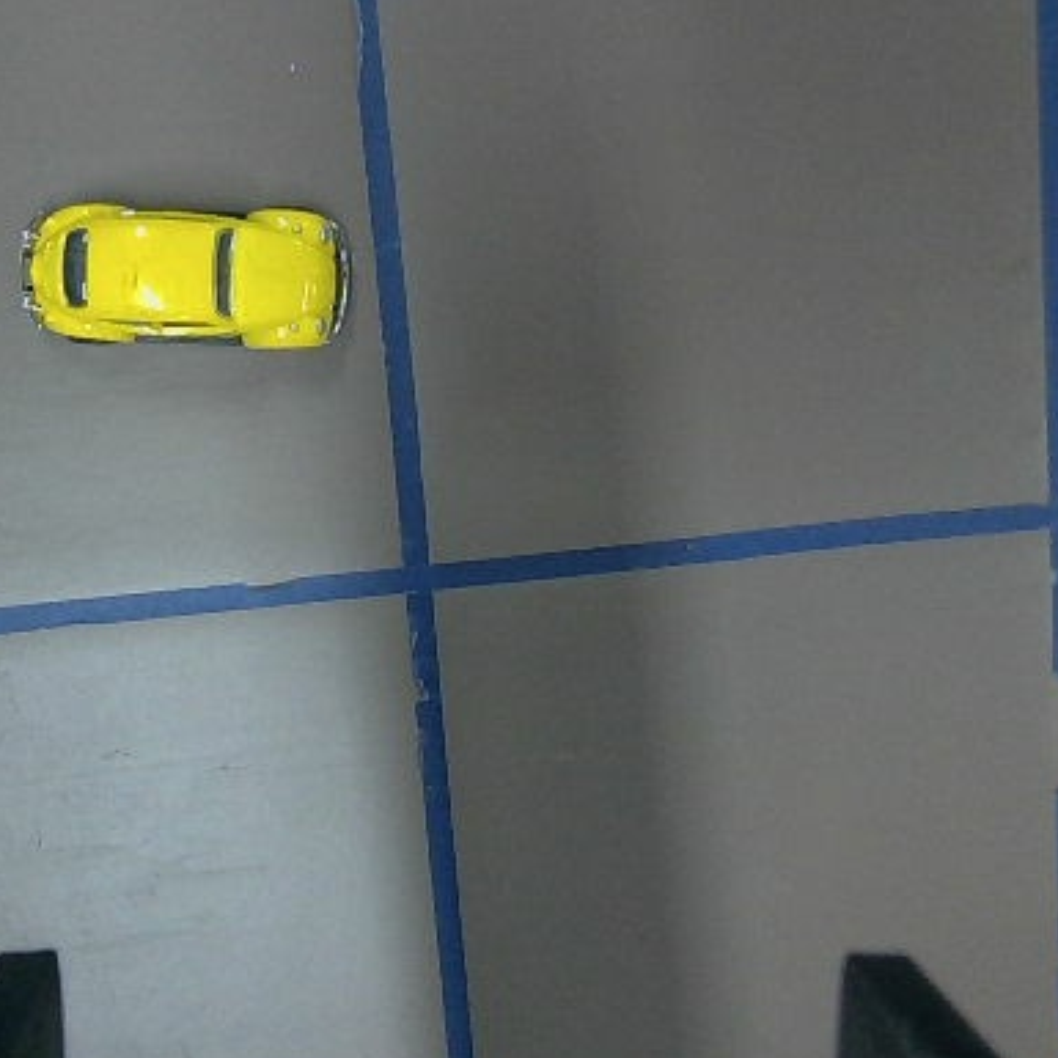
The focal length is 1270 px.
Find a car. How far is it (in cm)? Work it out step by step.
Location: (111, 273)
Endpoints: (22, 271), (346, 280)
Apparent size = sqrt((346 - 22)^2 + (280 - 271)^2) = 324 px
Real size ≈ 11.3 cm
Depth = focal length * real size / apparent size = 1270 * 11.3 / 324 = 44.3 cm
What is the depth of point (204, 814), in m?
0.484
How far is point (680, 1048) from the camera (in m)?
0.499
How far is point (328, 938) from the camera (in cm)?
49.1
